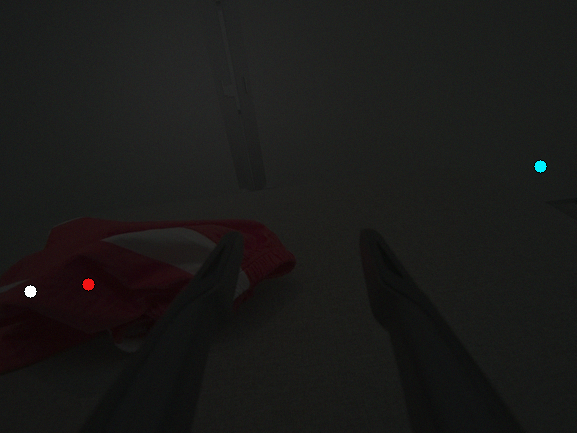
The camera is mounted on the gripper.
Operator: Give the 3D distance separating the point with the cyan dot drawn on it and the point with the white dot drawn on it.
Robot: 1.073 m.
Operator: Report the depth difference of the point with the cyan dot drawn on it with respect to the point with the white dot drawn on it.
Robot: 0.634 m.
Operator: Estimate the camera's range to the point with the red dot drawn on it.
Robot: 0.177 m.
